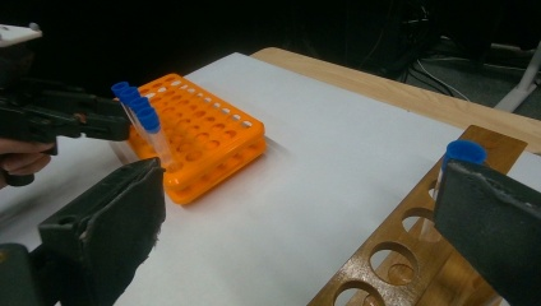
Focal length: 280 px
| camera range to the spot at x=343, y=73 (cm) | 51.5 |
| the spot at x=496, y=86 observed depth (cm) | 146.5 |
| straight-line distance the spot at x=295, y=70 to the spot at x=462, y=281 (cm) | 44.7 |
| true distance the spot at x=496, y=86 to the spot at x=253, y=154 (cm) | 171.5 |
| depth order the spot at x=462, y=281 vs the spot at x=253, y=154 - farther | spot at x=253, y=154 |
